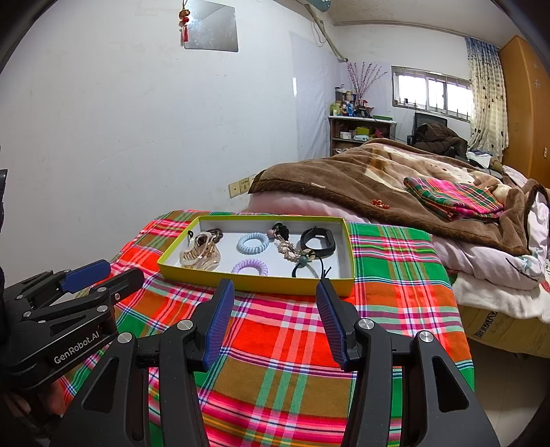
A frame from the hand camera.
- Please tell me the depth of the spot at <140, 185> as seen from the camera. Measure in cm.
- 84 cm
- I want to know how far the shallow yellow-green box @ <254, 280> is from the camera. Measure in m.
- 0.25 m
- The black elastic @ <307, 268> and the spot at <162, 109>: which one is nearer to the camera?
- the black elastic @ <307, 268>
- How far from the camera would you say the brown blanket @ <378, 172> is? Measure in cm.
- 71 cm
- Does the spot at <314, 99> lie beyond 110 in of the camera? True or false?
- false
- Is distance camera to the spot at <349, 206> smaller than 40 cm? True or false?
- false
